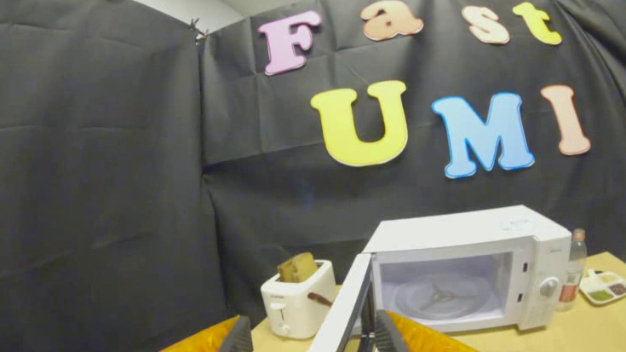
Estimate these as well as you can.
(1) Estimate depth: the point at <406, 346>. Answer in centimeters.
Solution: 9.2 centimeters
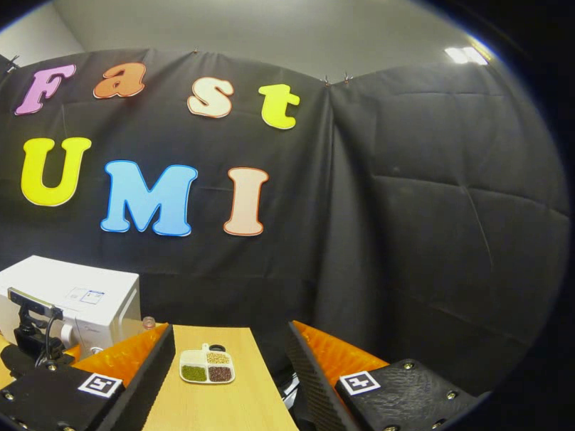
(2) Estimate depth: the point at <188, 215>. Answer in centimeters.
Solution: 76.3 centimeters
